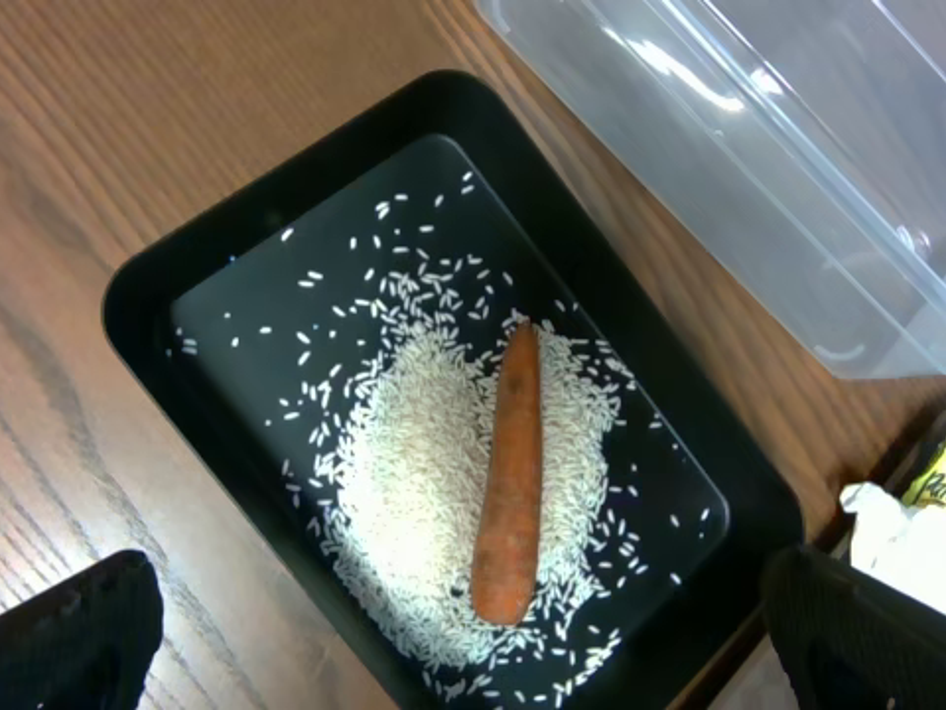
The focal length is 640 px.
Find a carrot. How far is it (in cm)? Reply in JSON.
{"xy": [503, 568], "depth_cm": 26.2}
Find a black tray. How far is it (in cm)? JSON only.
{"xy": [438, 141], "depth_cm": 30.6}
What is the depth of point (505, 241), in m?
0.31
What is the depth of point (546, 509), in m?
0.30
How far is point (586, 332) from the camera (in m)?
0.31
